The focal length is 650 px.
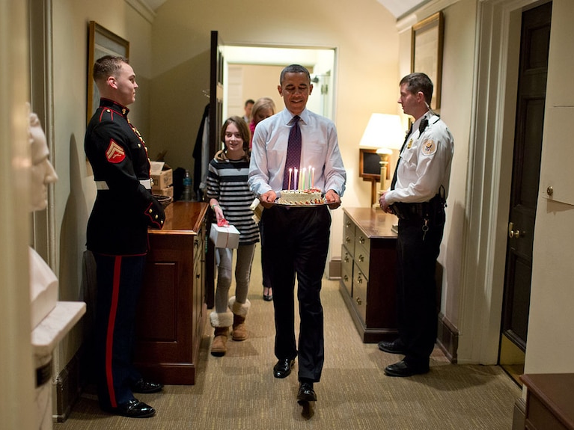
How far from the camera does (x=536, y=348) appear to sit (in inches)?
107

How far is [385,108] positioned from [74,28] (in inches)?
120

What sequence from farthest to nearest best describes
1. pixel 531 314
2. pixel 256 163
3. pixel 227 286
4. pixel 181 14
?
1. pixel 181 14
2. pixel 227 286
3. pixel 256 163
4. pixel 531 314

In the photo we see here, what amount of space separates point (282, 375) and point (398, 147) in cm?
219

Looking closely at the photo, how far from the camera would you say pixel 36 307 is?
1.33 meters

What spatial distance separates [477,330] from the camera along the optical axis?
379 centimetres

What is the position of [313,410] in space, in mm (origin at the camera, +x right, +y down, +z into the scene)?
(131, 955, 3178)

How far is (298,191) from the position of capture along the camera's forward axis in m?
3.06

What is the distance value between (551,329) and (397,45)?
11.4ft

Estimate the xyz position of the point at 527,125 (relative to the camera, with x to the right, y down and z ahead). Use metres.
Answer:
(1.28, -0.48, 3.46)

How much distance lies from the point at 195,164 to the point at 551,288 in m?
3.31

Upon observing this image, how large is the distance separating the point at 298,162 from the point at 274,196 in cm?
32

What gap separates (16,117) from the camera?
106cm

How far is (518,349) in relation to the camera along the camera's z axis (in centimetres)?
369

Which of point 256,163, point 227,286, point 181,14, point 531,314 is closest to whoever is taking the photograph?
point 531,314

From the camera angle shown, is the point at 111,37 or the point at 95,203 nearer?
the point at 95,203

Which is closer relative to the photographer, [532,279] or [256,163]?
[532,279]

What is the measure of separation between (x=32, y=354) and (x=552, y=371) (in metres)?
2.07

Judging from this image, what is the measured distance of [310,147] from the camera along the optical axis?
327 centimetres

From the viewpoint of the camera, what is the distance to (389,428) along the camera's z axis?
299cm

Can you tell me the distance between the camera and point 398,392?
3.39 meters

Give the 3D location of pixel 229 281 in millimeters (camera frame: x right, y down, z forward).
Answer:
(-352, 408, 4006)

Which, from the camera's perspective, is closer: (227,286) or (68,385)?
(68,385)
